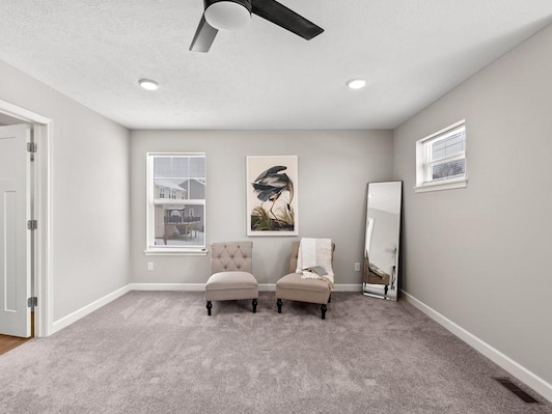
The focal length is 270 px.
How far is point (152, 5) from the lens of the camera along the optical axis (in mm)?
1681

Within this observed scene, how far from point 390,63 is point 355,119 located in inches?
56.8

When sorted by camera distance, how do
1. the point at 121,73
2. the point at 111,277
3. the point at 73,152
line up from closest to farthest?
the point at 121,73
the point at 73,152
the point at 111,277

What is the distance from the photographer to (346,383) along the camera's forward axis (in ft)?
6.48

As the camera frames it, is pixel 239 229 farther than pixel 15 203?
Yes

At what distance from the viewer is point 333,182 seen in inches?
168

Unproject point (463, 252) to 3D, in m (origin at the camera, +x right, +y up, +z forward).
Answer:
(1.81, -0.44, 2.68)

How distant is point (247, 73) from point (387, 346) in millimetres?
2805

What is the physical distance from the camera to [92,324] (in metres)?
2.97

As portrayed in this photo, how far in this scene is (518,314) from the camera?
2063 mm

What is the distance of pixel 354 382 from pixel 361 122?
3205 mm

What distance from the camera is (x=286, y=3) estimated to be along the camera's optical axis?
167cm

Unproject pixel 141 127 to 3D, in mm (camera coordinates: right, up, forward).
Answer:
(-2013, 1191, 4104)

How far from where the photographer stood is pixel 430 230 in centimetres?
325

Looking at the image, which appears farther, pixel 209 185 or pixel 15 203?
pixel 209 185

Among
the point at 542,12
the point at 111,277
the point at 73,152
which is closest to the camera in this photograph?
the point at 542,12

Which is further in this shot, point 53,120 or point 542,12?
point 53,120

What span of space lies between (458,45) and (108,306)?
4566 mm

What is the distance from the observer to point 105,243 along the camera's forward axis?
362 centimetres

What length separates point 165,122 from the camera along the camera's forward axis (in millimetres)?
3887

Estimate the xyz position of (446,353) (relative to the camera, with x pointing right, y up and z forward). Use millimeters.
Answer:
(1482, -1274, 2388)

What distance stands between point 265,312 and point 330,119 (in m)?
2.67

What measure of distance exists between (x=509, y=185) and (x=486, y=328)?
4.04 ft
